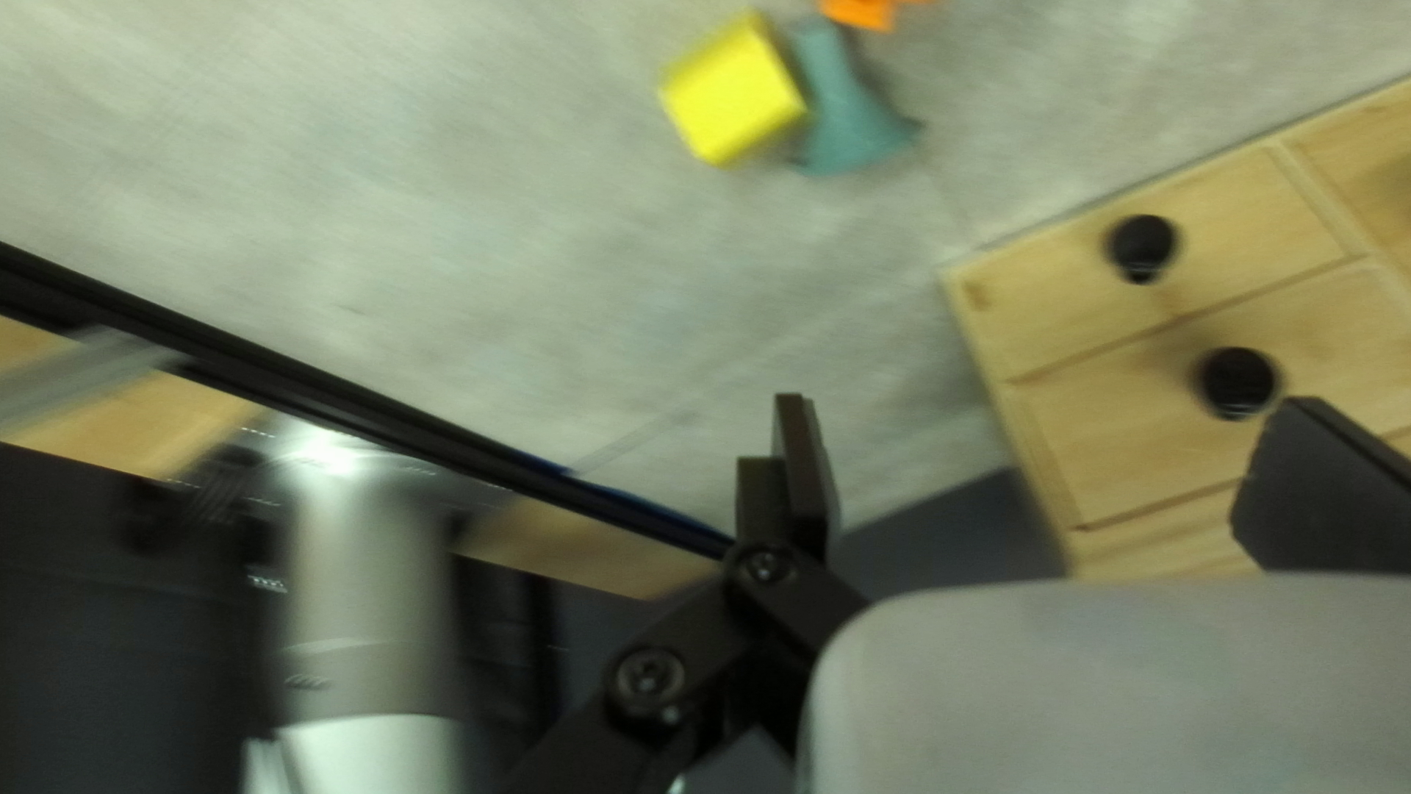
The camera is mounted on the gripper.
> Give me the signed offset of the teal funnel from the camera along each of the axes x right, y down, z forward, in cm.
(5.7, -9.8, 28.8)
